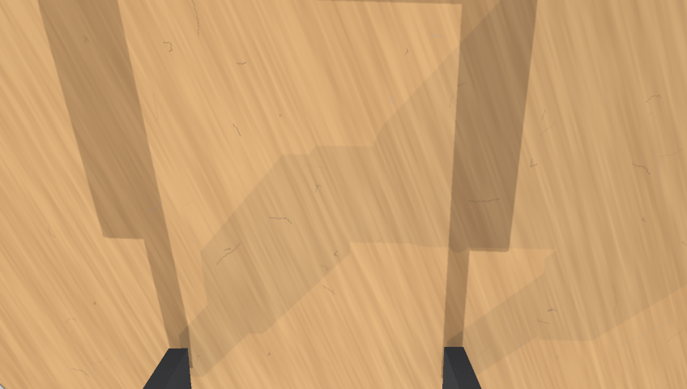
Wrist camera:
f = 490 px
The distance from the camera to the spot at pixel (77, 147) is 6 in.
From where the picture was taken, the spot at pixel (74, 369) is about 6 in away.
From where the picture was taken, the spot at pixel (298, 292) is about 6 in away.
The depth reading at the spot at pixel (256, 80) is 5 in.
